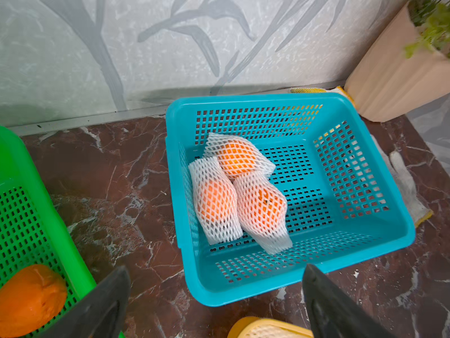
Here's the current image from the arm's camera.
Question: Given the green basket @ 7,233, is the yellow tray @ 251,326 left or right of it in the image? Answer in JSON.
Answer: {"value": "right"}

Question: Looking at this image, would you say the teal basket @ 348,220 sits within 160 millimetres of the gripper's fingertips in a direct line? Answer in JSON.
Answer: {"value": false}

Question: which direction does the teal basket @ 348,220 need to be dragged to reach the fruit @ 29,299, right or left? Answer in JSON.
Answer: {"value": "left"}

